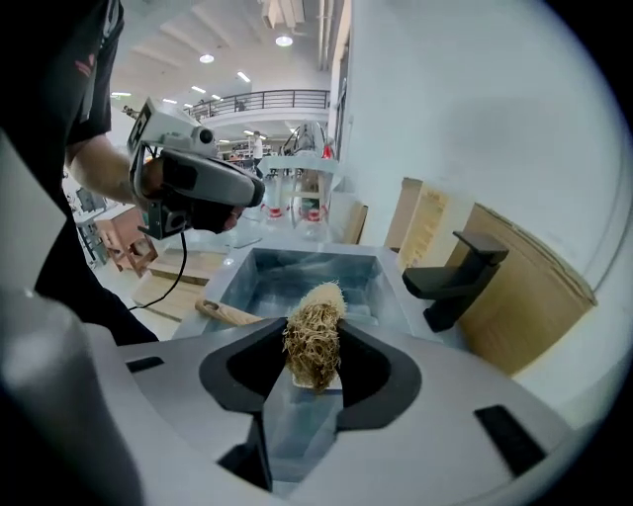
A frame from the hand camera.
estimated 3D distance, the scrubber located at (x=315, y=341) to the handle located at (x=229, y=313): 19 centimetres
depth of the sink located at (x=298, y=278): 44 centimetres
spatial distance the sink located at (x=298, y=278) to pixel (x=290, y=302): 8 centimetres
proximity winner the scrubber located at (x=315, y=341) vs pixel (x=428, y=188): the scrubber located at (x=315, y=341)
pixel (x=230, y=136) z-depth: 505 centimetres
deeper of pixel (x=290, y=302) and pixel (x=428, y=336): pixel (x=290, y=302)
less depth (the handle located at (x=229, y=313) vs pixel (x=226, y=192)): pixel (x=226, y=192)
